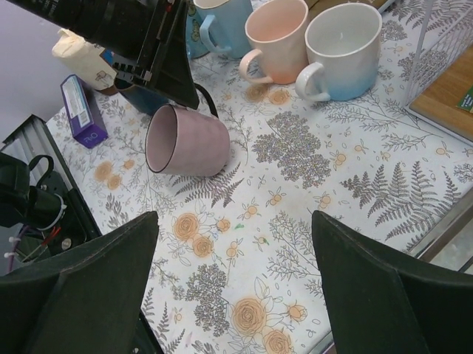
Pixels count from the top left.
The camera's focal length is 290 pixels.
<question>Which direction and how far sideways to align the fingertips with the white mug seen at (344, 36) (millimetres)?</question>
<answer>144 mm to the right</answer>
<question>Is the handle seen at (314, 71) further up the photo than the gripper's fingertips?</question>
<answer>yes</answer>
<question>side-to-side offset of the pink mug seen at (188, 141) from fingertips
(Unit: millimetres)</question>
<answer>57 mm to the left</answer>
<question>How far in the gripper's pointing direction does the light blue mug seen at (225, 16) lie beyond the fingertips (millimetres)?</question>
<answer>377 mm</answer>
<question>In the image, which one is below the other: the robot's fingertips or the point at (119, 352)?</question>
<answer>the point at (119, 352)</answer>
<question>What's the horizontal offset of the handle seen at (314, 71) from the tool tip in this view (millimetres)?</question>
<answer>93 mm to the right</answer>
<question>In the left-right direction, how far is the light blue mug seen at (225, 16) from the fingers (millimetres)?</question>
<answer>17 mm to the left</answer>
